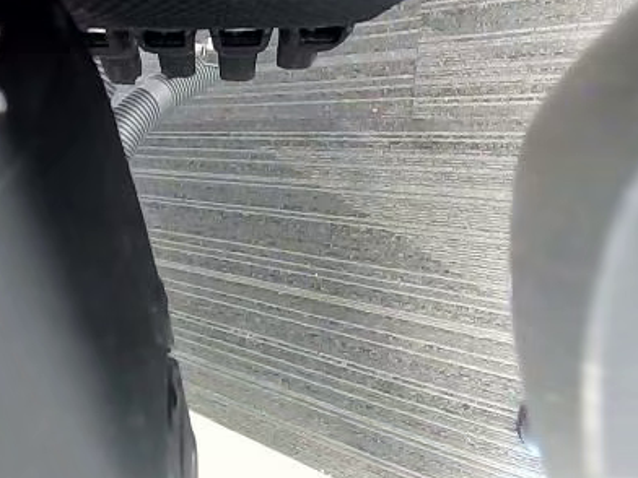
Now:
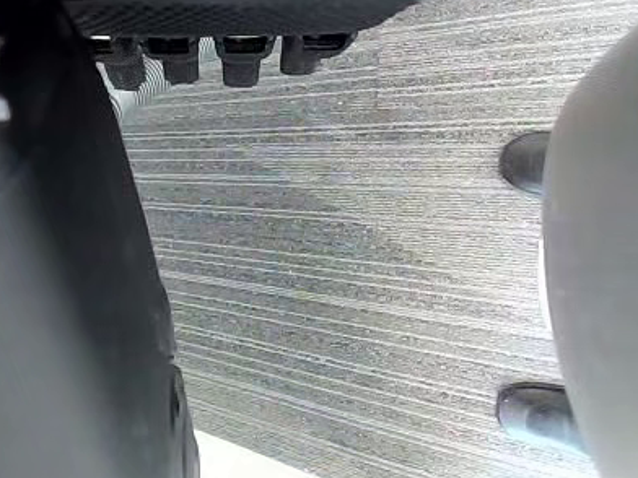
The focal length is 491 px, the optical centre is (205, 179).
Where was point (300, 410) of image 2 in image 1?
[319, 412]
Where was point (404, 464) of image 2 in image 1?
[421, 472]
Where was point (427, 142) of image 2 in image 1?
[461, 152]
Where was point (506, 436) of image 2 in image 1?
[527, 452]
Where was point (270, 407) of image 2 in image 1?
[290, 406]
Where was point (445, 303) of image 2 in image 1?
[471, 315]
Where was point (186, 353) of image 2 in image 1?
[210, 348]
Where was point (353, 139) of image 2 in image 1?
[386, 146]
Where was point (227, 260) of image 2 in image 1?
[254, 260]
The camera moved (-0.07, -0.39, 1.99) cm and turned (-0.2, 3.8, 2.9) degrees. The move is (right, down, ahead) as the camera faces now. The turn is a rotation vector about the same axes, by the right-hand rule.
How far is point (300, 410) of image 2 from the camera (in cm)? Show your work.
In image 1: (319, 412)
Lens distortion: small
With the camera's turn undone = (319, 412) rotated by (0.2, -3.8, -2.9) degrees = (296, 402)
Shift in y = 402 - 410 = -8 px, too small to triangulate
Depth by eye ≈ 70.8 cm
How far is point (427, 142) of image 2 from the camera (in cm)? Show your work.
In image 1: (461, 152)
Lens distortion: small
With the camera's turn undone = (461, 152) rotated by (0.2, -3.8, -2.9) degrees = (419, 139)
Shift in x = 419 - 427 = -8 px, too small to triangulate
Depth by eye ≈ 60.7 cm
